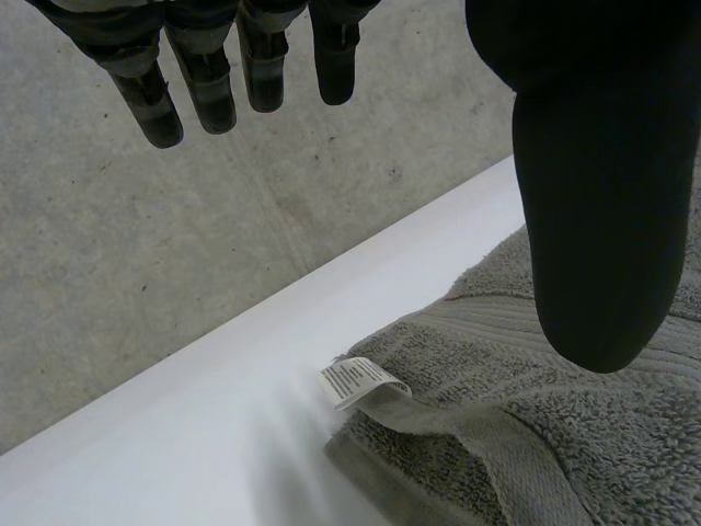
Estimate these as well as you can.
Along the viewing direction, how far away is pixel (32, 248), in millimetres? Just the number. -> 535
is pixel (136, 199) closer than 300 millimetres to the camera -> No
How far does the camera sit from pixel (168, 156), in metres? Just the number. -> 0.585
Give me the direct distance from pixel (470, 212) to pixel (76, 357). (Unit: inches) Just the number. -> 22.0
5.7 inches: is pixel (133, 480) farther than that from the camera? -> Yes
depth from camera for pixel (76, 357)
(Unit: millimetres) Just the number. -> 564
